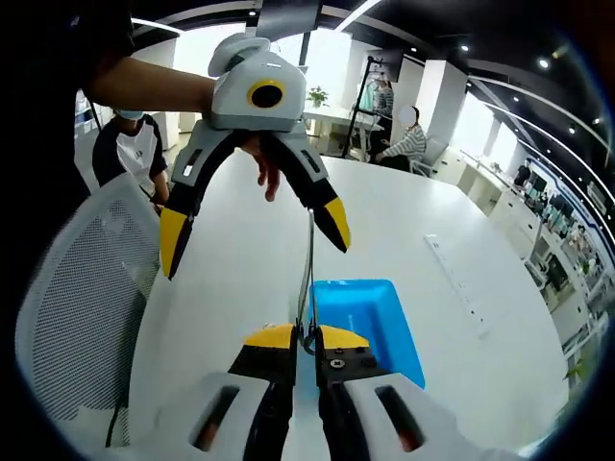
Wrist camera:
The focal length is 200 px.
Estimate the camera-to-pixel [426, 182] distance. From where the picture was taken, pixel [426, 182] is about 795 mm away.
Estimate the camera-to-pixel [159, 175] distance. From where the picture was taken, pixel [159, 175] is about 726 mm away.
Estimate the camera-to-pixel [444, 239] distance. From where the picture was taken, pixel [444, 239] is about 475 mm away.
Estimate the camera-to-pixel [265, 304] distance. From where the picture was taken, pixel [265, 304] is about 272 mm away.
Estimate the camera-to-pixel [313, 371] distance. From where the picture was taken, pixel [313, 371] is about 211 mm away.
